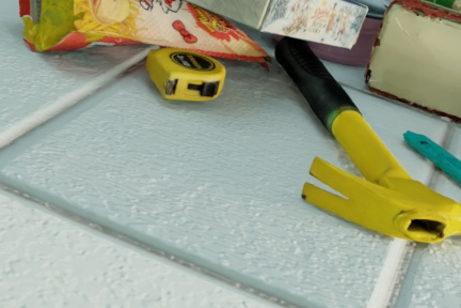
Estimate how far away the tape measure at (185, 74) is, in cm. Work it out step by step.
Edges: (145, 66), (225, 75)
Actual size ≈ 6.1 cm
Size in the image = √((225 − 145)² + (75 − 66)²) = 81 px
Focal length ≈ 980 px
Distance = focal length × actual size / size in the image = 980 × 6.1 / 81 = 73.8 cm
